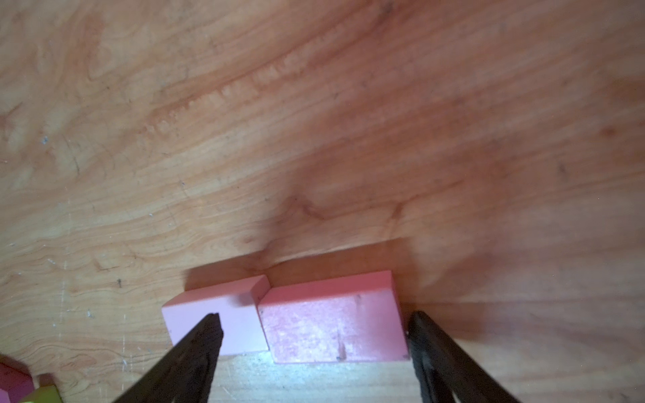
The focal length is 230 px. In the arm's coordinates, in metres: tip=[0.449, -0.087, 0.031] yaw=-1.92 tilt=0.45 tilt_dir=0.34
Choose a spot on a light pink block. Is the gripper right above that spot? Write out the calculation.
Light pink block: pixel (328, 321)
Where the gripper would land: (317, 326)
Gap right in the picture ≈ 0.004 m
Gap up in the picture ≈ 0.004 m
Picture right, in the arm's axes = (cos(yaw), sin(yaw)) = (cos(-1.92), sin(-1.92)) = (-0.342, -0.940)
Picture up, in the arm's axes = (-sin(yaw), cos(yaw)) = (0.940, -0.342)
Move = gap right × picture right + gap up × picture up = 0.004 × (-0.342, -0.940) + 0.004 × (0.940, -0.342) = (0.002, -0.005) m
New position = tip + move = (0.449, -0.087) + (0.002, -0.005) = (0.451, -0.092) m
Distance to move = √(0.002² + (-0.005)²) = 0.005 m
Lined up (within 0.02 m)? 0.005 < 0.02, so yes
